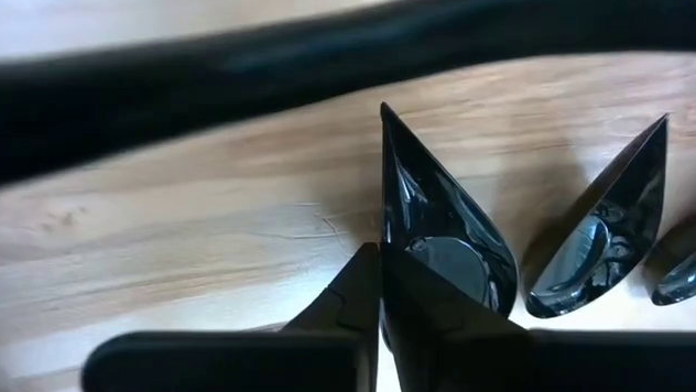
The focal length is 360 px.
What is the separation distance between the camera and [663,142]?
4.18 inches

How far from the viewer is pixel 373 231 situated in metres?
0.12

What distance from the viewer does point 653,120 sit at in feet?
0.38

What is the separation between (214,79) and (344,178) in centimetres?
4.3

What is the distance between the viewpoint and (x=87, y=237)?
0.10 m

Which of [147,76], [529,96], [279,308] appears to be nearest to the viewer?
[147,76]

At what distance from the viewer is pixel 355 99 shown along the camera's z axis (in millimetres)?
93

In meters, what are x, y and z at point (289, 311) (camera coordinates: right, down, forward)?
(-0.021, 0.041, 0.126)

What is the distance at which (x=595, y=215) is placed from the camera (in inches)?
4.64

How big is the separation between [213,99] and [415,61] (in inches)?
2.02

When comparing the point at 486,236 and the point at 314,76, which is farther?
the point at 486,236

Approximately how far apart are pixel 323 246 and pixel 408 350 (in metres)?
0.05

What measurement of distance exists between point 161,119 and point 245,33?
29mm

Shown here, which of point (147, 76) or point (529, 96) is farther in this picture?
point (529, 96)

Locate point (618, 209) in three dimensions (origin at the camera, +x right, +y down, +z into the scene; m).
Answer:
(0.090, 0.005, 0.117)

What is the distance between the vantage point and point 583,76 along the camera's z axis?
10.3cm

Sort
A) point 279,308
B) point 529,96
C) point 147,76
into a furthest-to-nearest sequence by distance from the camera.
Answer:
point 279,308 > point 529,96 > point 147,76

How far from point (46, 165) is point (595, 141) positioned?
0.516ft

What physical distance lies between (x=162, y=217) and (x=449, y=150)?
8.4 cm

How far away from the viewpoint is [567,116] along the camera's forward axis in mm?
109

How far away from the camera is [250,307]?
4.78 inches

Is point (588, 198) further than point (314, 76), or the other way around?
point (588, 198)

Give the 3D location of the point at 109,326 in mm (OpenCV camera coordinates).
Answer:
(-76, 42, 112)
